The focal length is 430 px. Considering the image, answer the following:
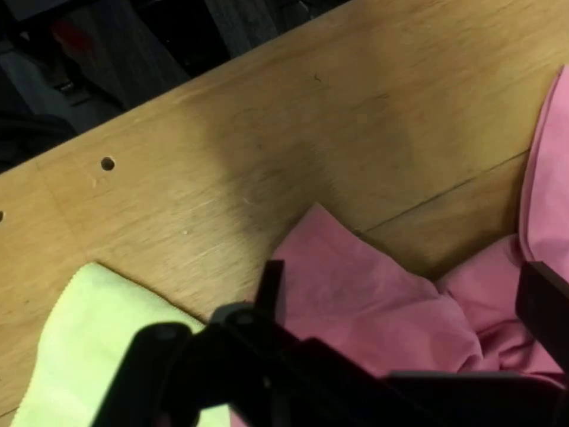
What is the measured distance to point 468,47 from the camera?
28.2 centimetres

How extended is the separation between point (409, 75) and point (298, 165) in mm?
96

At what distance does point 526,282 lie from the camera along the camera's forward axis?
0.147 meters

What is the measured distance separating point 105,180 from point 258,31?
35.04 inches

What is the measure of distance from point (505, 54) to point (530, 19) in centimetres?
2.9

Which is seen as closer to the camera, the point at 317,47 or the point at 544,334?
the point at 544,334

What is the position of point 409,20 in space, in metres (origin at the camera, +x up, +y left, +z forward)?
(0.129, -0.083, 0.285)

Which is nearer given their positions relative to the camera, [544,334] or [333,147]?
[544,334]

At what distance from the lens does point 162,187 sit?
0.968 ft

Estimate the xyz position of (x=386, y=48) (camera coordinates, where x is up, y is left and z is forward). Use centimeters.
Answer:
(11.0, -6.8, 28.6)

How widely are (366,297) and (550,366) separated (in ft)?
0.400

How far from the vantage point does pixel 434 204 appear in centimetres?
28.4

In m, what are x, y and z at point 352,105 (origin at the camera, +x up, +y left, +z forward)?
(0.072, -0.045, 0.287)

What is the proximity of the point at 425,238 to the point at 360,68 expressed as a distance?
122 millimetres

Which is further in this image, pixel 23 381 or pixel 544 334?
pixel 23 381

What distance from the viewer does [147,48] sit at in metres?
1.163

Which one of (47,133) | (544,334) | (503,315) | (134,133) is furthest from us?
(47,133)

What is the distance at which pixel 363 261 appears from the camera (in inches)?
11.11

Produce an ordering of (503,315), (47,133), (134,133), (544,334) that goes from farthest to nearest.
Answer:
(47,133) → (134,133) → (503,315) → (544,334)

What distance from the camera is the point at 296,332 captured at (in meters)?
0.288

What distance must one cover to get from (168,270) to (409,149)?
17.9 centimetres

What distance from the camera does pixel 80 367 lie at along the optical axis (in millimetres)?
280

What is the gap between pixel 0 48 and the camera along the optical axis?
1.075ft
